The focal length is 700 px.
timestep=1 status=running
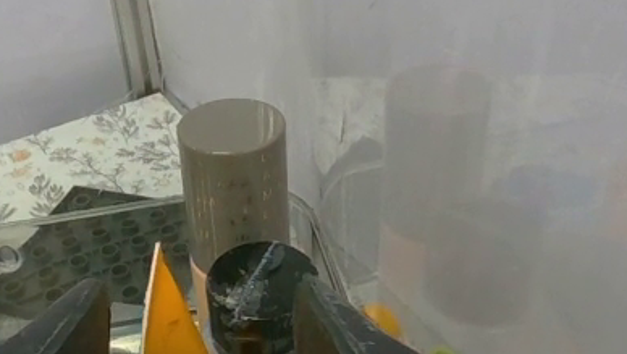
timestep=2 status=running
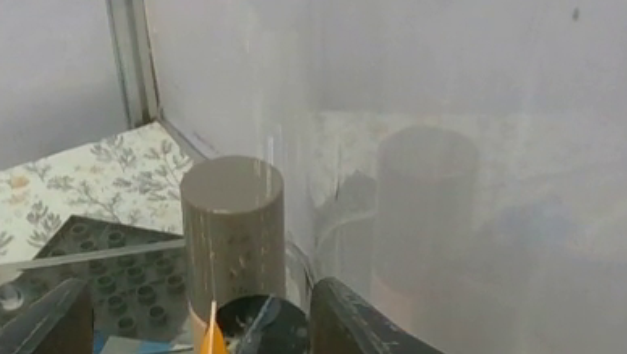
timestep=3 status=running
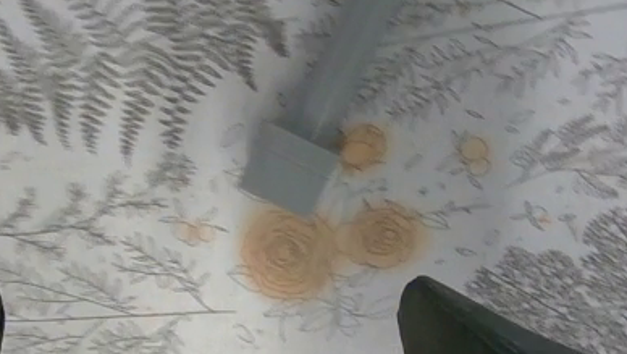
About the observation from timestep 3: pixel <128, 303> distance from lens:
32.2cm.
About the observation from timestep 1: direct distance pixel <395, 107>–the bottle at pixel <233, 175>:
22.3cm.
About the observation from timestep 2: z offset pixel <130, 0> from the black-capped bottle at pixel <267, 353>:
46.6cm.
